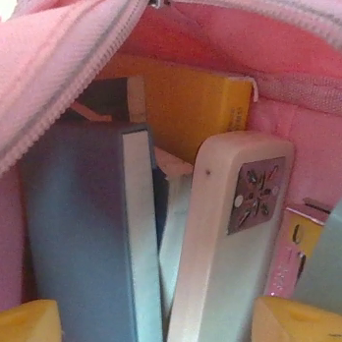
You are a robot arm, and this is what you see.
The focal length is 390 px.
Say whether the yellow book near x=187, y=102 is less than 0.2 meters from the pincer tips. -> yes
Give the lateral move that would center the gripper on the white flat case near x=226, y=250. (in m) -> right by 0.022 meters
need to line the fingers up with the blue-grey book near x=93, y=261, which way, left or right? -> left
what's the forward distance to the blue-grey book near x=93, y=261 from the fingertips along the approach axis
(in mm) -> 52 millimeters
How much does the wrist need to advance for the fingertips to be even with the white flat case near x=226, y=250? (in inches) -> 1.1 inches
